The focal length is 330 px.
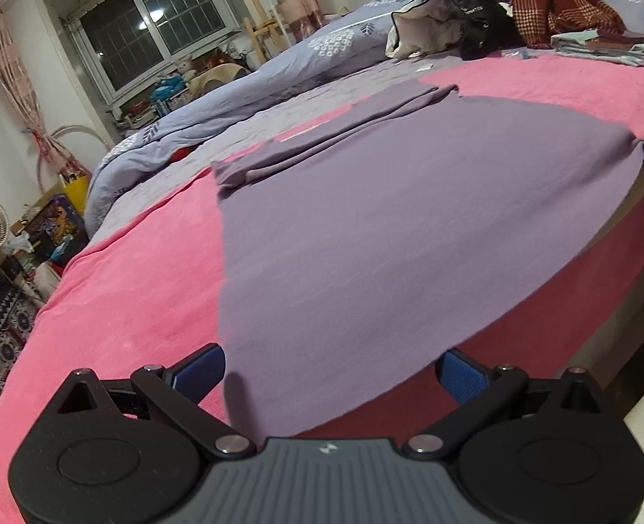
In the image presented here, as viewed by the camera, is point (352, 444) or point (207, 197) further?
point (207, 197)

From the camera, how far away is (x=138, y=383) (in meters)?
0.082

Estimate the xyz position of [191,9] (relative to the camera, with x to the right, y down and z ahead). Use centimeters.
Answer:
(-128.9, -246.3, 231.3)

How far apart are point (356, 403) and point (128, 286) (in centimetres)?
30.2

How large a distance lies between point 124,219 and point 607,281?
843 mm

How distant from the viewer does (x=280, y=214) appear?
28.6 cm

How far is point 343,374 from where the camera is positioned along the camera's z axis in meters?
0.142

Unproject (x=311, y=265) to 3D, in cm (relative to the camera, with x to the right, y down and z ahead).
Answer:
(-0.6, 0.2, 19.8)

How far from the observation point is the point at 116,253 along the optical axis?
0.463 m

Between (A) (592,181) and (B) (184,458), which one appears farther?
(A) (592,181)

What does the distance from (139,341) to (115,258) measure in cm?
29.7

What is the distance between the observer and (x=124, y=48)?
223.0 cm

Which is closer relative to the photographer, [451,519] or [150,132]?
[451,519]

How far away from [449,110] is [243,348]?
0.357m

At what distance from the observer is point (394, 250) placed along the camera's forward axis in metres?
0.183

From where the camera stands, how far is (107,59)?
2.200 metres

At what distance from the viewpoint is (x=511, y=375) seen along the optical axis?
83 mm

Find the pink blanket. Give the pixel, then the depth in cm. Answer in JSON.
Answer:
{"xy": [123, 301], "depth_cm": 29.3}
